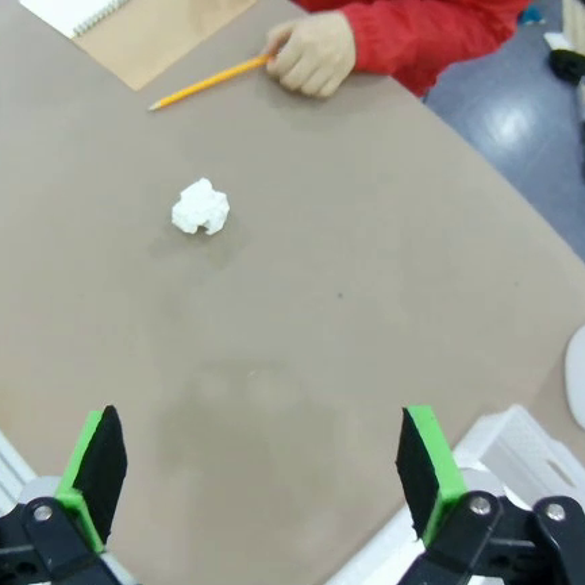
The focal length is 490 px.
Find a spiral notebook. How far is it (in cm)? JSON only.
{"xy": [126, 3], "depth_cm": 56.4}
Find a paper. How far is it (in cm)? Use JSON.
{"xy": [201, 208], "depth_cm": 46.1}
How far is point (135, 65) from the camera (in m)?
0.539
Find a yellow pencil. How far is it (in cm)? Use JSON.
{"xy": [258, 61], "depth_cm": 53.6}
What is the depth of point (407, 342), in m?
0.481
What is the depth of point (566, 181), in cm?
156.4
